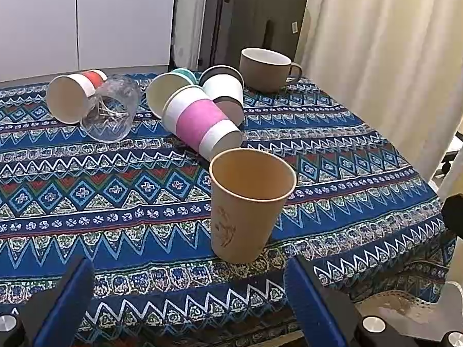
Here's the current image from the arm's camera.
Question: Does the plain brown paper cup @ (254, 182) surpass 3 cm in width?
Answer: Yes.

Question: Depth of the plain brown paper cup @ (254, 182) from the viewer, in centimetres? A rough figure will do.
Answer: 28

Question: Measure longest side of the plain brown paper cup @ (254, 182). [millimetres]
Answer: 99

